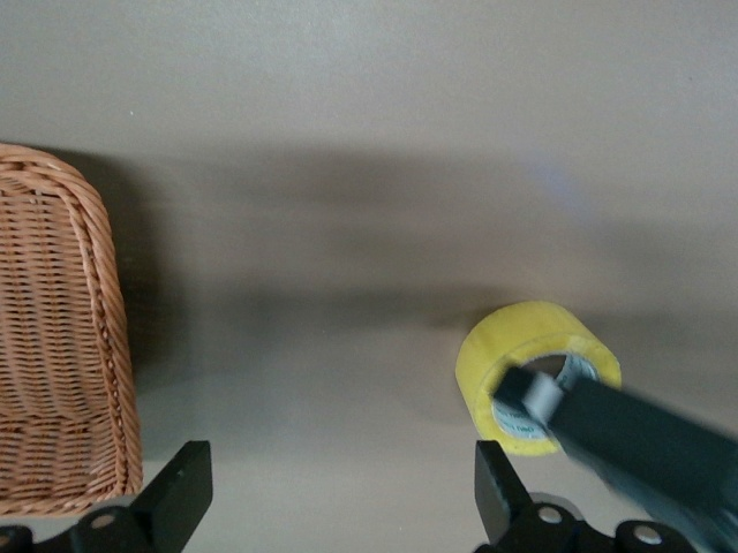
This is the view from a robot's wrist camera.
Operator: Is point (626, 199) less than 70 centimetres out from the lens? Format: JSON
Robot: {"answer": true}
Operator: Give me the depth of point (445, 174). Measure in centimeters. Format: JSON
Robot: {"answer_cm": 28.9}
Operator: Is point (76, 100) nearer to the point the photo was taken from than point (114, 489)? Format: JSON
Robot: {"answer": true}
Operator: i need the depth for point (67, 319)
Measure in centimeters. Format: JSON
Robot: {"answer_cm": 29.8}
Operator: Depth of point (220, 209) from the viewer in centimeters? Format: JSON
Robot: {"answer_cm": 28.3}
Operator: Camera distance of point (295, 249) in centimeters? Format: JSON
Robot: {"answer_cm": 30.0}
